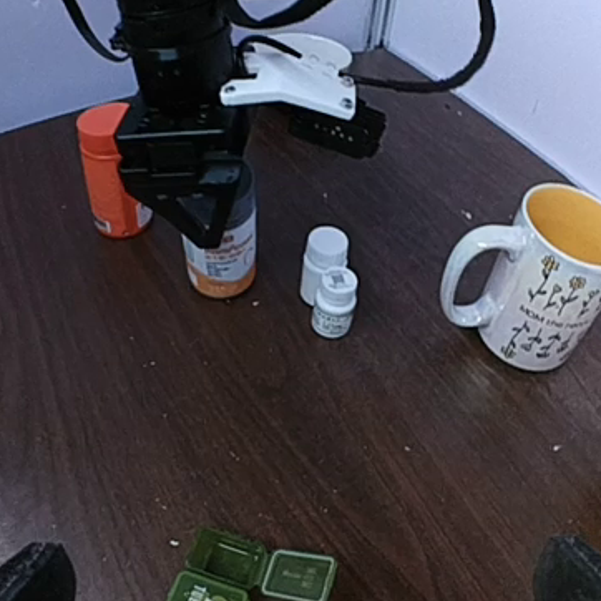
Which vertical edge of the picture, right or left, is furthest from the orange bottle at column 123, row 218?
right
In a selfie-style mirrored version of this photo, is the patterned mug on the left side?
yes
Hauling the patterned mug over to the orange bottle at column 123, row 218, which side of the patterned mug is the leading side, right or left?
left
